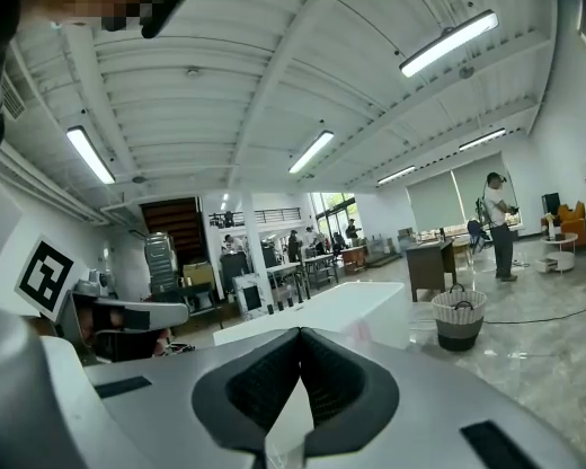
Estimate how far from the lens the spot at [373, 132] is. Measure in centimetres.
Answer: 247.9 cm
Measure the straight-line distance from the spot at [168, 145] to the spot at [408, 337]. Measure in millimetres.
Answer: 3722 mm
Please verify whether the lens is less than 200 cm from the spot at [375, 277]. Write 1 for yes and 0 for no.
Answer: 0
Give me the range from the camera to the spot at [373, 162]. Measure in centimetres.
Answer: 409.9 cm
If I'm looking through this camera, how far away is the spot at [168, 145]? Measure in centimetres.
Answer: 209.1 cm
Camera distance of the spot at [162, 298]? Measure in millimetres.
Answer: 2330 mm
